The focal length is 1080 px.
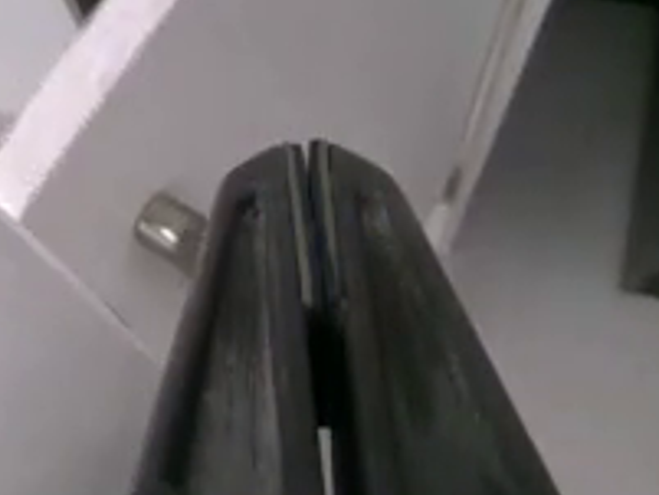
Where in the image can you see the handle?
(159, 227)

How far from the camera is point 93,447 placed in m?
1.084

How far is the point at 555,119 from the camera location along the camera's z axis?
3.822ft

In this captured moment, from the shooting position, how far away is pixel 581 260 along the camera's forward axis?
1.129 m

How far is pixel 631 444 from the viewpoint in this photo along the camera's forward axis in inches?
42.69
